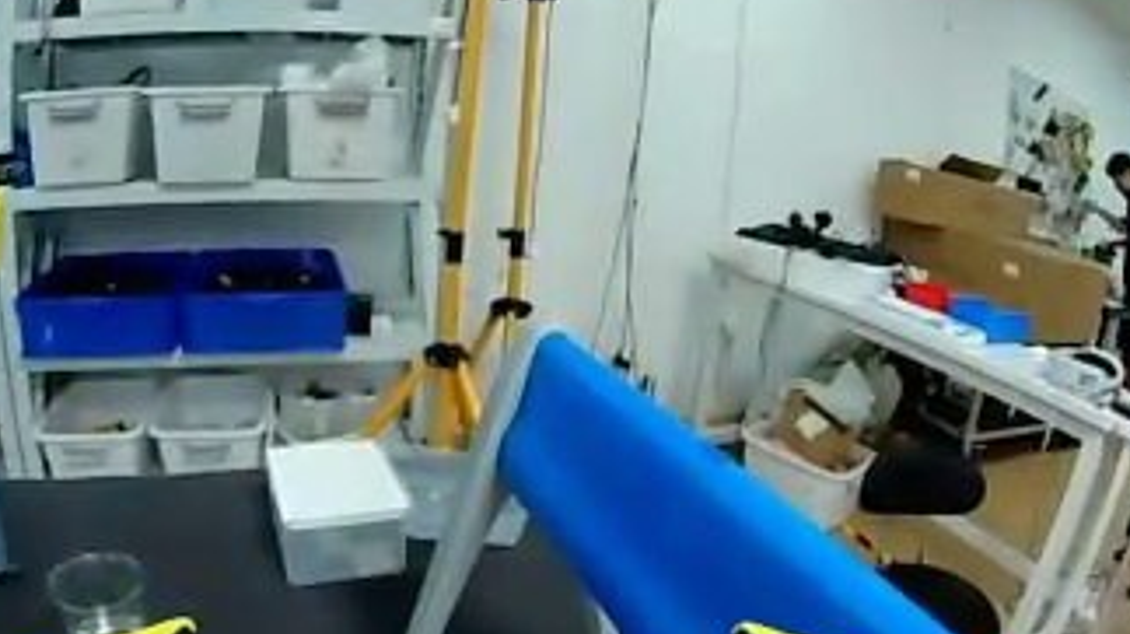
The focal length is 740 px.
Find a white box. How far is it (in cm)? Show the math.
Position in the image: (341, 502)
Opposite edges: (277, 520), (409, 501)
Size in pixels = √((409 - 277)² + (520 - 501)²) = 133 px
True size ≈ 10.6 cm
Distance from the camera = focal length · true size / size in pixels = 740 · 10.6 / 133 = 59.0 cm
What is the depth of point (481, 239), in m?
2.428
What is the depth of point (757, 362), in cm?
289.9
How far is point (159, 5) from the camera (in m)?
1.496
